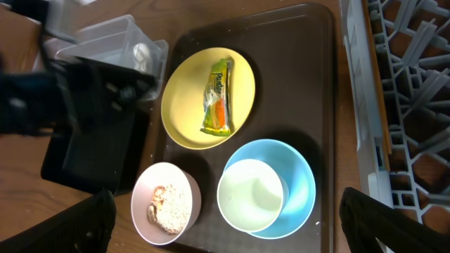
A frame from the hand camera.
The gripper is lined up with the brown tray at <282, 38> once it moves 96 mm to the right and 46 mm up.
To reach the white bowl at <163, 174>, the hand has to go left.
Lining my fingers up with the yellow plate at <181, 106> takes a sideways move of 80 mm to the left.
Measured from the fingertips, the blue bowl at <268, 150> is 227 mm away.
To be level with the yellow plate, the gripper must still advance 334 mm.
The fingertips would draw level with the white bowl at <163, 174> after a forward move of 238 mm.
